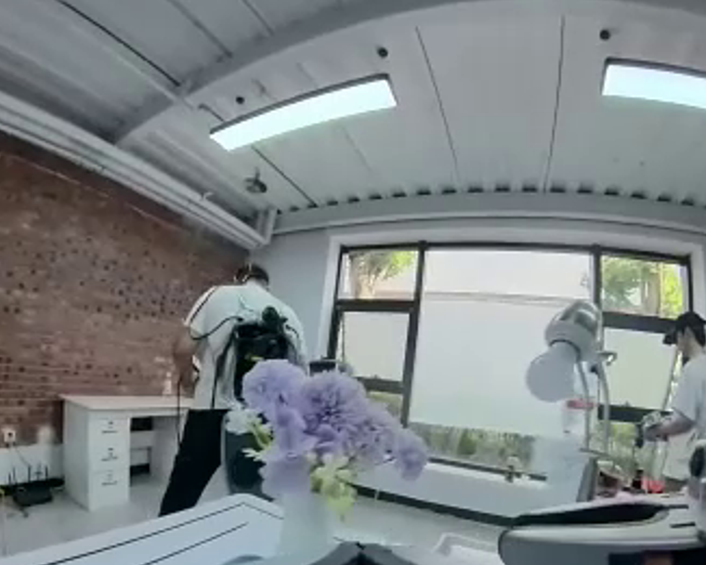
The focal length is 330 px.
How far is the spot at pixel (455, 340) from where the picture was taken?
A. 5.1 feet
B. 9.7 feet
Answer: B
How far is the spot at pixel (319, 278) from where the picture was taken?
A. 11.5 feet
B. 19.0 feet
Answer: A
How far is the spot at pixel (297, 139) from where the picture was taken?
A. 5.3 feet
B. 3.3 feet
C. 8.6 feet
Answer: C
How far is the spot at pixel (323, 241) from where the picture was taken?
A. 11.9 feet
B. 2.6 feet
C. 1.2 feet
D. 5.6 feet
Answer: A
